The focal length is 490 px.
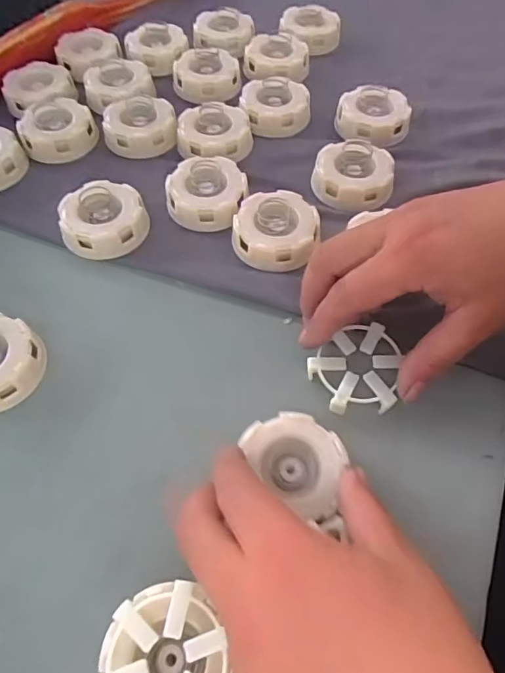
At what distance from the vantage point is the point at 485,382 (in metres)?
0.300

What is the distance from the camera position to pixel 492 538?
0.854 feet

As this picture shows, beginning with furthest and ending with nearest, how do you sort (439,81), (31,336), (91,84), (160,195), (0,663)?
(439,81) > (91,84) > (160,195) > (31,336) > (0,663)

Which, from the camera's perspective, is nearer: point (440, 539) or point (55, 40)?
point (440, 539)

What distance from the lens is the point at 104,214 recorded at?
1.141 ft

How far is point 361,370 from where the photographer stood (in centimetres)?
29.1

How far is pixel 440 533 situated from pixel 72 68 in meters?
0.474

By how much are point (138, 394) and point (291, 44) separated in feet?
1.180

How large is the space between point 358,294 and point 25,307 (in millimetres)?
223

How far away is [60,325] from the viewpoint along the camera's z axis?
0.327 meters

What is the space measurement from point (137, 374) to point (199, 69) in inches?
11.60

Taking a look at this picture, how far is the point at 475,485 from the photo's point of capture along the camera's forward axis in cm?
27.3

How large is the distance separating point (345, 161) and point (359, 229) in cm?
12.8

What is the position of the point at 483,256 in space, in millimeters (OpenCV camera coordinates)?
(111, -39, 233)

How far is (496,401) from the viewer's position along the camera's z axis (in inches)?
11.52

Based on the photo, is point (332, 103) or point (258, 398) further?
point (332, 103)

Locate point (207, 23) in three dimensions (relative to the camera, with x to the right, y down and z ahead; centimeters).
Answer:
(-4.4, -30.8, 47.8)

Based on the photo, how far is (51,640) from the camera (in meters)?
0.234

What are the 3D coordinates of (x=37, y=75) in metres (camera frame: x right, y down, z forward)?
(-0.189, -0.229, 0.426)

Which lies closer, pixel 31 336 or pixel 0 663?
pixel 0 663

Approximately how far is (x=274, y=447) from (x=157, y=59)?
37.5 centimetres

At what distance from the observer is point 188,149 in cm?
39.3

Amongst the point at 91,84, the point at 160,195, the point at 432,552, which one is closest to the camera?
the point at 432,552
